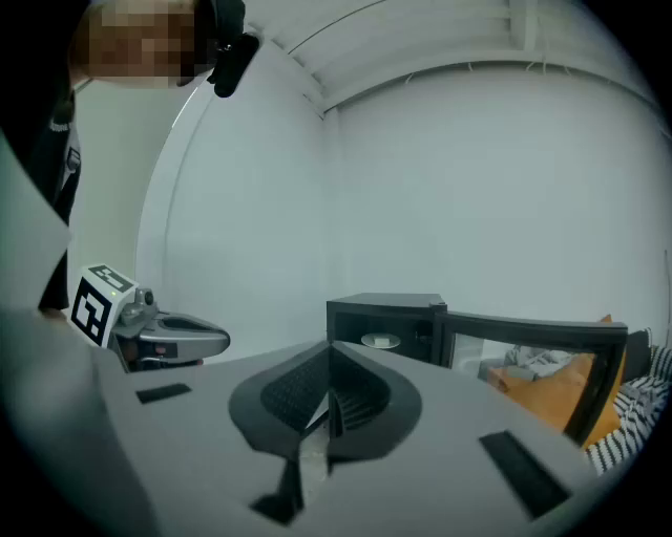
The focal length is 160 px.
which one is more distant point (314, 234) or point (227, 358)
point (314, 234)

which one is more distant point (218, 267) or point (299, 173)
point (299, 173)

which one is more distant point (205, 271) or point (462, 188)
point (462, 188)

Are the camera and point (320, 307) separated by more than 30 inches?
yes

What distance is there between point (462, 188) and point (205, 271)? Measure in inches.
51.4 inches

